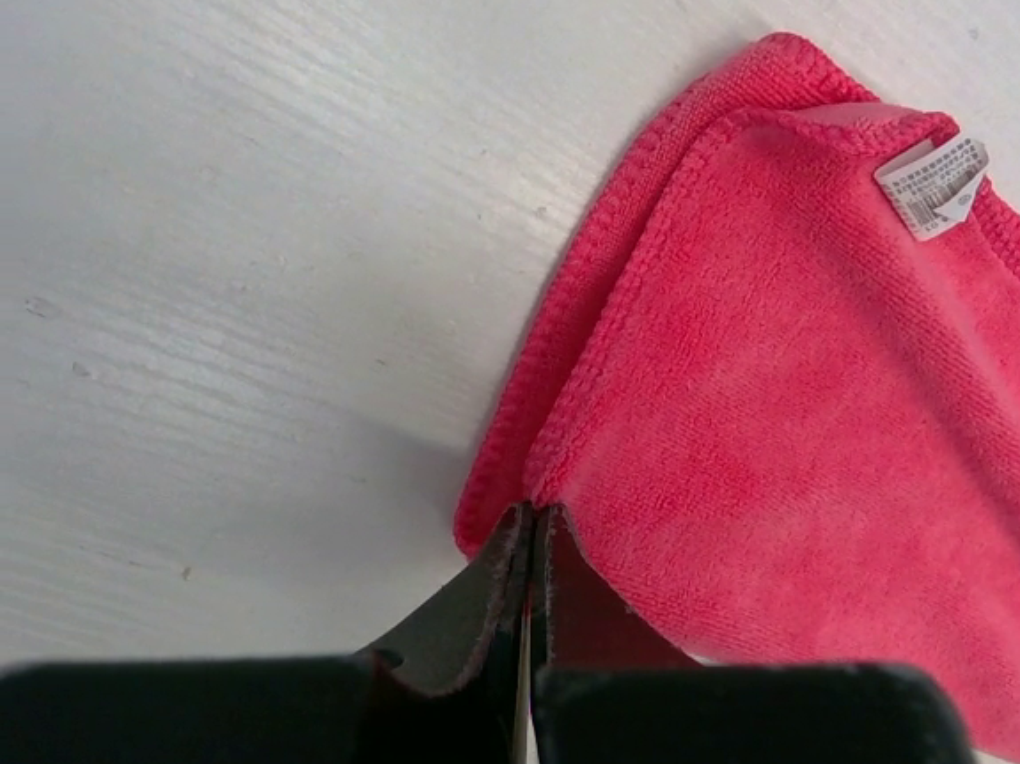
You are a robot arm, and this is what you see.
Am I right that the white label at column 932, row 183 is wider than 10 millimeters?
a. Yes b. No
a

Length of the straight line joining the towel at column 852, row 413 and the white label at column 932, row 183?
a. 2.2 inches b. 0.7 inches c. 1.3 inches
a

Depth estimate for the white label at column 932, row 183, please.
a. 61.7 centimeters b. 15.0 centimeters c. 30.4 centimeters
b

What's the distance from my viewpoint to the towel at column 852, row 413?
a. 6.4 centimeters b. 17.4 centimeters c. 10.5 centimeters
b

